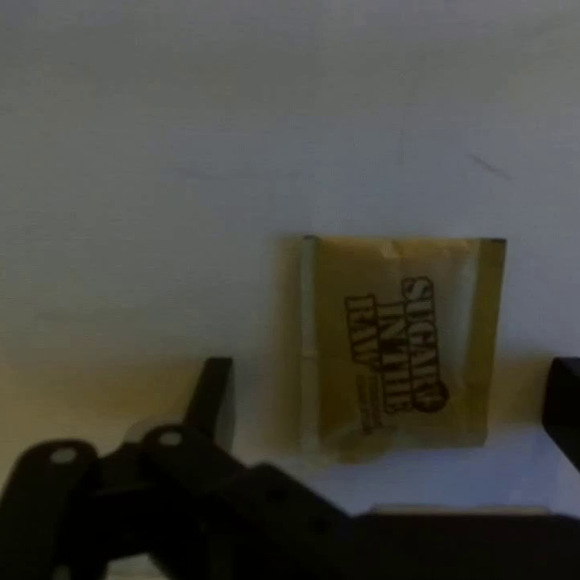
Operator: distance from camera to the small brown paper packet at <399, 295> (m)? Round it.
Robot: approximately 0.15 meters
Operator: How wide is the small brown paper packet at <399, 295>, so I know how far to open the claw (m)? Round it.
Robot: approximately 0.05 meters
